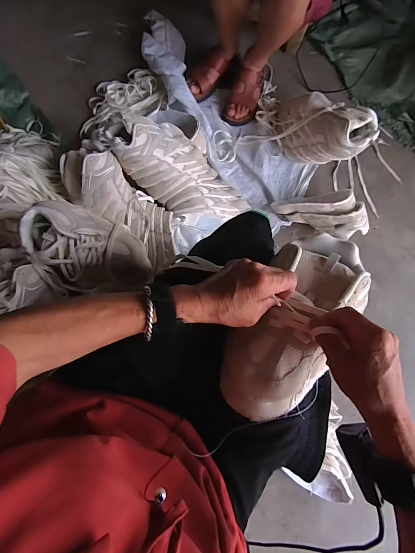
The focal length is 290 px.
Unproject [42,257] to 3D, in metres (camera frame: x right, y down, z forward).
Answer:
(-0.347, -0.038, 0.568)

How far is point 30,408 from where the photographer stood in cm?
32.5

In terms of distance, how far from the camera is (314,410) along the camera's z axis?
0.423 metres

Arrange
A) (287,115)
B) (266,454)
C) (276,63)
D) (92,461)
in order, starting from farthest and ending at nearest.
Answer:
(276,63) > (287,115) > (266,454) > (92,461)

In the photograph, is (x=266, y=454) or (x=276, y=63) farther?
(x=276, y=63)

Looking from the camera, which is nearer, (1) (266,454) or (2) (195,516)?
(2) (195,516)

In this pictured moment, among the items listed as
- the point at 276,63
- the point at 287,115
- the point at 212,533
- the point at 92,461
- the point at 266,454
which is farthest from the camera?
the point at 276,63

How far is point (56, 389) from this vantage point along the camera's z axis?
35.5cm

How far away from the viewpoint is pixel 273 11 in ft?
2.634

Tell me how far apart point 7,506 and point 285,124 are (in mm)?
1239

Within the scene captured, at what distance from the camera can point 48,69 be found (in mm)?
1347

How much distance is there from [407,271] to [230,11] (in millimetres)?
1034

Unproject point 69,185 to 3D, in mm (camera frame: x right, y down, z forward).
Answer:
(-416, -267, 827)

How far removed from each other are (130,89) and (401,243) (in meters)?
1.241

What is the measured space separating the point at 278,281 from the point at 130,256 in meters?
0.417

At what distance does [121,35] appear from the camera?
1.424 m

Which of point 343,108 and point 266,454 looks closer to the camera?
point 266,454

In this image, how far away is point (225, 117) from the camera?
1184 mm

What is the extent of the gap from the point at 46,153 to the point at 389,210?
1233 millimetres

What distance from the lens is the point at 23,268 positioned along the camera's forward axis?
55.7 centimetres

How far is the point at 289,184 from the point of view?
1.151 meters

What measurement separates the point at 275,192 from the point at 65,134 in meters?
1.006

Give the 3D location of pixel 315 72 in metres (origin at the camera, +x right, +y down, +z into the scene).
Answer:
(0.446, -0.865, 1.330)
